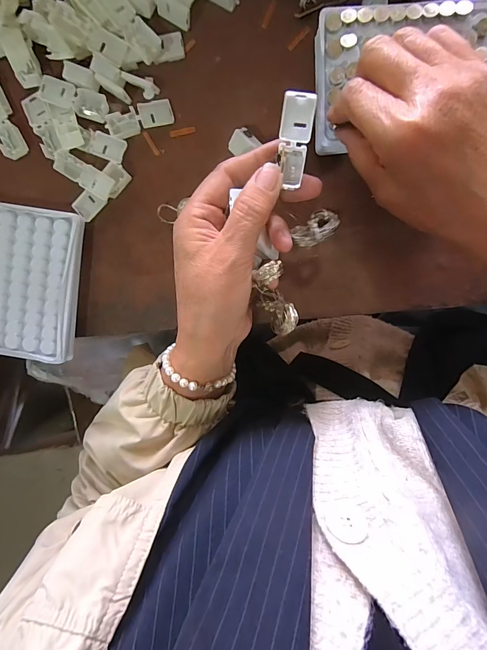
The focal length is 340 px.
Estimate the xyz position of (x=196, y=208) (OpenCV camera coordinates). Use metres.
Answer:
(-0.031, -0.077, 0.226)

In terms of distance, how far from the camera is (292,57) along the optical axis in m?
0.28

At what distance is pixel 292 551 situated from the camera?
18.3 centimetres

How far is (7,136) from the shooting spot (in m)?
0.30

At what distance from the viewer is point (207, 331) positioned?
22.8 centimetres

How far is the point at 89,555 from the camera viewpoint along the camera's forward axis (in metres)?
0.19

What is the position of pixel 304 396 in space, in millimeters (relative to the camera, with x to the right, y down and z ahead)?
(66, 77, 367)

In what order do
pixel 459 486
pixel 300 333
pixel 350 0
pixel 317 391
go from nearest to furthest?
pixel 459 486 → pixel 350 0 → pixel 317 391 → pixel 300 333

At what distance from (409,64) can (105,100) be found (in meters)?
0.23

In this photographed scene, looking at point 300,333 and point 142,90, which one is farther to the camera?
point 300,333

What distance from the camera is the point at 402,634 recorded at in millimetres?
161

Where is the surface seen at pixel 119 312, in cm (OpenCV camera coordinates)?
(-11.5, -1.1, 31.5)

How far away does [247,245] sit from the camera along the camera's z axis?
0.21m

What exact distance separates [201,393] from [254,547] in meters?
0.10

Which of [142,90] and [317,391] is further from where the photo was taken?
[317,391]

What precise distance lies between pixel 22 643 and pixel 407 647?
18.6 centimetres

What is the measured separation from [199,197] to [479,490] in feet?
0.79

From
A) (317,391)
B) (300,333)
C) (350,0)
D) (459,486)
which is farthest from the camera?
(300,333)

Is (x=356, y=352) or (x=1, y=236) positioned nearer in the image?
(x=1, y=236)

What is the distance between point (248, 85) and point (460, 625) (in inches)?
14.97

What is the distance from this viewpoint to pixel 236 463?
0.784ft

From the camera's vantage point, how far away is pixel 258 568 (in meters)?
0.18

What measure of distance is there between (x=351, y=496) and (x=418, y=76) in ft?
0.83
